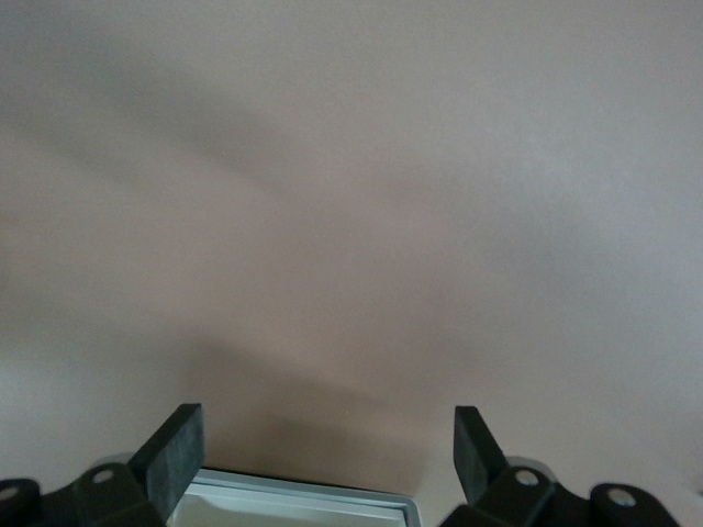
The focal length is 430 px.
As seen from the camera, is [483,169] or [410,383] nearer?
[483,169]

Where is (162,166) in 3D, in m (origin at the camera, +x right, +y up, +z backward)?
(-0.148, 0.078, -0.326)

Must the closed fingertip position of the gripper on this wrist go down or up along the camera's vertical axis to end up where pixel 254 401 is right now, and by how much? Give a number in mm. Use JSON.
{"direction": "down", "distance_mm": 74}

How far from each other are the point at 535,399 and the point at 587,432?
8.4 cm

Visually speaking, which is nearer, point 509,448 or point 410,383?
point 410,383

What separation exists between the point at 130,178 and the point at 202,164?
0.194ft

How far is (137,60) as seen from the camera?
294 mm

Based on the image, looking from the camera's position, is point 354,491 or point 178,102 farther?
point 354,491

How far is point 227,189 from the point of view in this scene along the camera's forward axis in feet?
1.100

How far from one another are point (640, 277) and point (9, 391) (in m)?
0.613

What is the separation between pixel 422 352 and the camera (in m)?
0.410

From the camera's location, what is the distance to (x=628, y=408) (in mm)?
448

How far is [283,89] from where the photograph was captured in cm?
30.4

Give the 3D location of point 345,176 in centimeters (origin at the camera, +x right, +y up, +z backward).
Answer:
(-0.7, 7.2, -33.2)

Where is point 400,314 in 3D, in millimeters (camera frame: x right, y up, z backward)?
(41, -42, -390)

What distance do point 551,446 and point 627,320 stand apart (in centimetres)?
17.2

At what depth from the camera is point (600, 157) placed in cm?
32.8

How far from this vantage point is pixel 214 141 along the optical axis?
1.044 ft

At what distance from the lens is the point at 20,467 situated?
1.542 feet

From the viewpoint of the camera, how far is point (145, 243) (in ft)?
1.161

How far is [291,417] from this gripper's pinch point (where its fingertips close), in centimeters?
30.1

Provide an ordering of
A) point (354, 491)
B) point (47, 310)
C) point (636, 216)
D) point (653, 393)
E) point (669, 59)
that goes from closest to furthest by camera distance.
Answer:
point (669, 59) → point (636, 216) → point (47, 310) → point (653, 393) → point (354, 491)

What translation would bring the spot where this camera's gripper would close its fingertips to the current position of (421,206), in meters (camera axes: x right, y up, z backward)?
(0.064, 0.112, -0.180)

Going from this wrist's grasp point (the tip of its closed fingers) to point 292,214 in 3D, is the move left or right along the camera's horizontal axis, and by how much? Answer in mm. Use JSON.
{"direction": "left", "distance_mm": 40}

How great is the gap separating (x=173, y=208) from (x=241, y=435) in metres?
0.256

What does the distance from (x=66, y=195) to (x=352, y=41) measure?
0.251 m

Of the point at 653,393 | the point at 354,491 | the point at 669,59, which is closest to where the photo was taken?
the point at 669,59
